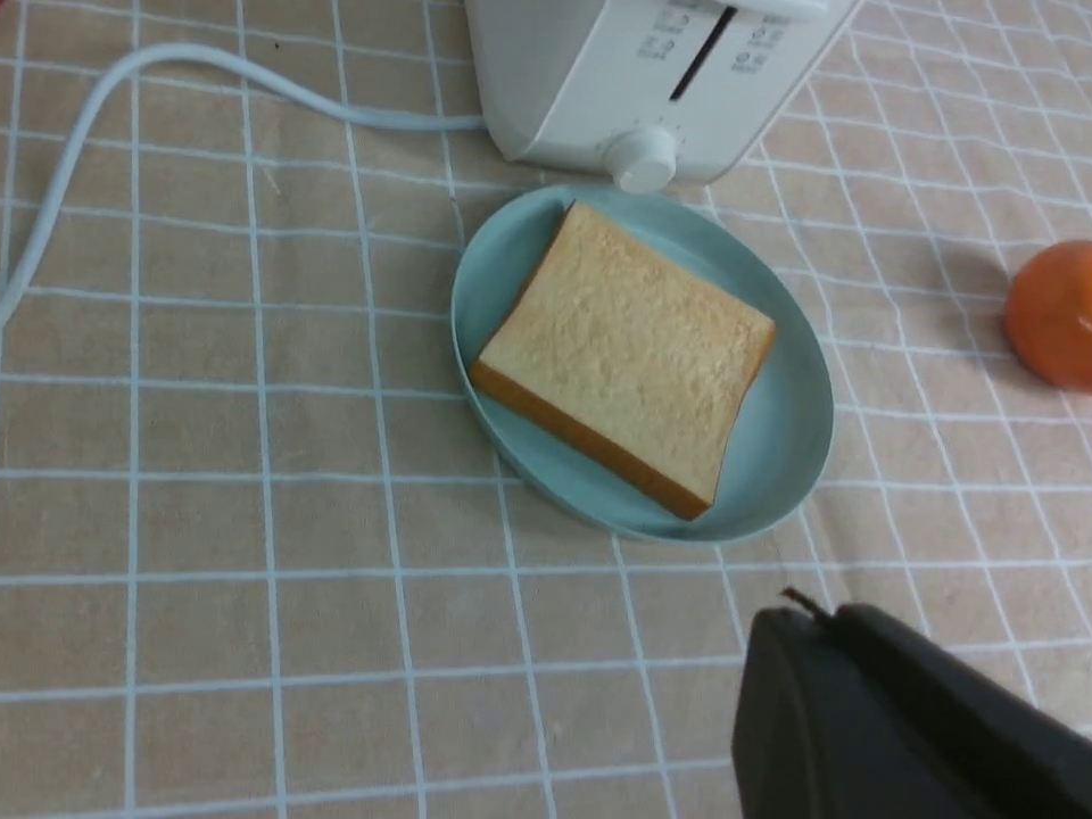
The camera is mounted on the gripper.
Operator: Check whether the width of the toast located at (626,350) is under 50 mm. (yes/no)
Robot: No
